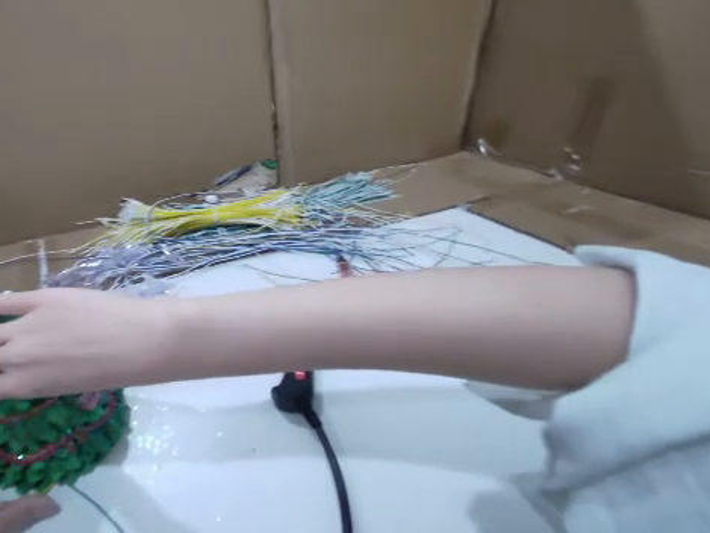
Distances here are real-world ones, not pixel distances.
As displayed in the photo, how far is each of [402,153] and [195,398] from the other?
60.0cm

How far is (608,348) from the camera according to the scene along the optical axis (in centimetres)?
22.4

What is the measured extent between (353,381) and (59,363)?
0.237m

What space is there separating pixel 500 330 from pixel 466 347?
0.015 metres

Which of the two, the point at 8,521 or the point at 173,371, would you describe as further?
the point at 8,521

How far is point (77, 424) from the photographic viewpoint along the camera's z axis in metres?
0.283

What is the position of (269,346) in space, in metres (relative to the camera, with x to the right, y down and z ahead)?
(-0.038, 0.045, 0.211)

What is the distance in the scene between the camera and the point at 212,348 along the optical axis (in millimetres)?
209

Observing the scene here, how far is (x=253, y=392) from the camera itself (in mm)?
363

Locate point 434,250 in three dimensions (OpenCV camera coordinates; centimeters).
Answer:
(8.0, -2.7, 56.4)

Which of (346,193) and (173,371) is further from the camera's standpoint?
(346,193)

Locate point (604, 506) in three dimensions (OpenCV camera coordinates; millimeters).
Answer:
(75, 100, 205)

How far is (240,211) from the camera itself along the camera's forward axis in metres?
0.570

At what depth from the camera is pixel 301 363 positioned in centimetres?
21.6

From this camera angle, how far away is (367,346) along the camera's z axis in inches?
8.50

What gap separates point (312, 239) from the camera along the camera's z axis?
0.552 m

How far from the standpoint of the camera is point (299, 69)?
1.903ft

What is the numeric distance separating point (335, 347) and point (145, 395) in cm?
22.0

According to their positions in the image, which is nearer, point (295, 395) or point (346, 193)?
point (295, 395)

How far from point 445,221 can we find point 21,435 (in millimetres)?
512

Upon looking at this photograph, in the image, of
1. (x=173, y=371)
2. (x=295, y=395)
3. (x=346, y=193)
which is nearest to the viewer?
(x=173, y=371)

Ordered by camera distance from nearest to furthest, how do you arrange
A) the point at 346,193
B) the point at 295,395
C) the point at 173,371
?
the point at 173,371 → the point at 295,395 → the point at 346,193

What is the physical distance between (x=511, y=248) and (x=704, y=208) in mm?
237
